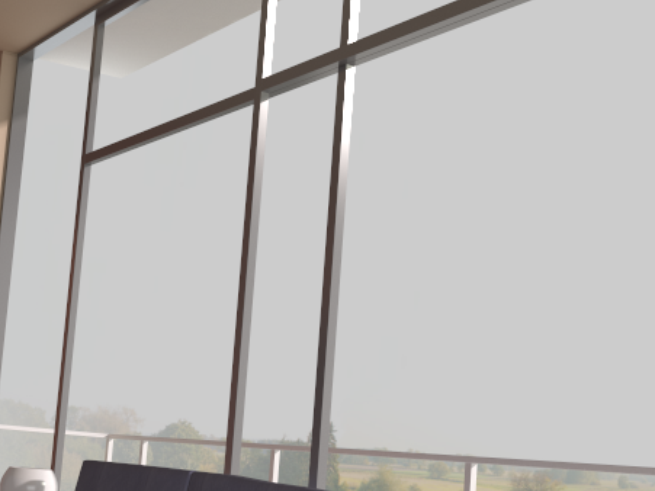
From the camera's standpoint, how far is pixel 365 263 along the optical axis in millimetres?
23926

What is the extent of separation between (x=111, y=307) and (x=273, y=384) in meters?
3.45

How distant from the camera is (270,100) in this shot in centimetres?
2462

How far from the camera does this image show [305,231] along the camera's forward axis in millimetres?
24120

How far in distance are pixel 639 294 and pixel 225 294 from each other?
747cm

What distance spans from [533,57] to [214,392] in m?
8.58

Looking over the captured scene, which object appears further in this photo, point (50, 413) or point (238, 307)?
point (50, 413)

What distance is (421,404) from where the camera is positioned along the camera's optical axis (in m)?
23.4

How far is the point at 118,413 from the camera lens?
78.2 feet

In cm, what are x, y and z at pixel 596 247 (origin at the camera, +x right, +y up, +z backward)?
(481, -5, -2362)

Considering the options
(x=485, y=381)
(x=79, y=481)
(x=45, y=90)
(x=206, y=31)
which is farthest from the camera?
(x=45, y=90)

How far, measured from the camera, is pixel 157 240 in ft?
79.8

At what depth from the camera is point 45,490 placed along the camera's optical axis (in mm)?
4780

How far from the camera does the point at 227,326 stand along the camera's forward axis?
2394 centimetres

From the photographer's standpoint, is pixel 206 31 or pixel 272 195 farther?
pixel 272 195

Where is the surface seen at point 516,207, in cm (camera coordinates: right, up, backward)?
(342, 70, -2387)

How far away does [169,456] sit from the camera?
2361cm

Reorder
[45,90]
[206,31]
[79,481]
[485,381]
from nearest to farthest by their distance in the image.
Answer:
[79,481] → [206,31] → [485,381] → [45,90]

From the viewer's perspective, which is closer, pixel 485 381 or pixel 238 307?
pixel 238 307

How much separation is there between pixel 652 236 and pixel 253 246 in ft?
64.9

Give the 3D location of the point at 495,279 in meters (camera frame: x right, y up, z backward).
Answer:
(3.04, -0.62, -23.67)

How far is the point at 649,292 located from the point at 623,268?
0.63m

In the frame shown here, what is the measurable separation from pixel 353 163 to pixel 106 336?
5.68 meters
